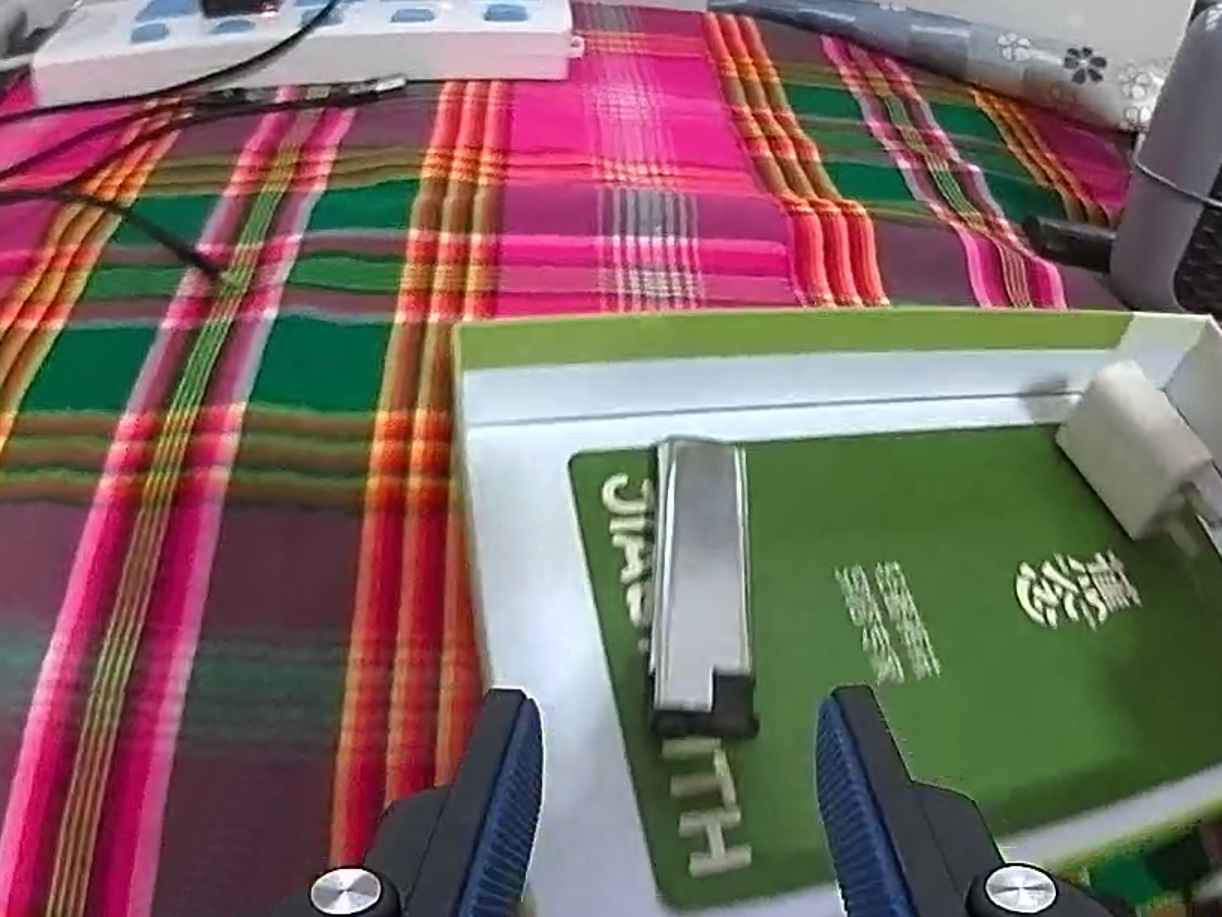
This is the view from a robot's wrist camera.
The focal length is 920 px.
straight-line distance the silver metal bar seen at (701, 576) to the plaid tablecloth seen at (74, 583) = 151 millimeters.
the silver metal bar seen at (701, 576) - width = 21 millimeters.
